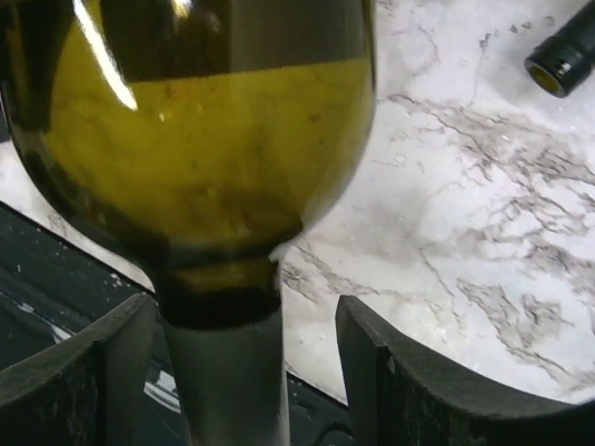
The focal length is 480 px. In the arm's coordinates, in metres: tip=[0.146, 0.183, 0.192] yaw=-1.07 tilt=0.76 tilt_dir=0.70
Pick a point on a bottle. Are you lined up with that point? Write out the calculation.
Bottle: at (187, 82)
Where the gripper would land, going straight down: (247, 305)
Error right in the picture: about 0.007 m, after correcting for the viewing angle (in raw pixels, the point is left of the landing spot)
Error up in the picture: about 0.053 m
Picture right, in the arm's axes = (cos(yaw), sin(yaw)) = (cos(-1.07), sin(-1.07)) = (0.480, -0.877)
Picture up, in the arm's axes = (-sin(yaw), cos(yaw)) = (0.877, 0.480)
Move = error right * picture right + error up * picture up = 0.007 * (0.480, -0.877) + 0.053 * (0.877, 0.480) = (0.050, 0.019) m
New position = tip + move = (0.146, 0.183) + (0.050, 0.019) = (0.196, 0.202) m
Distance to move = sqrt(0.050^2 + 0.019^2) = 0.053 m
Lined up (within 0.02 m)? 0.053 >= 0.02, so no
